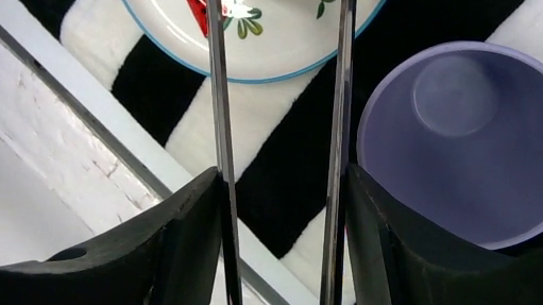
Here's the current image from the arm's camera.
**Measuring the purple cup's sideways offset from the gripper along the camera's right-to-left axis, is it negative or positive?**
negative

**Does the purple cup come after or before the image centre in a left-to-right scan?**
after

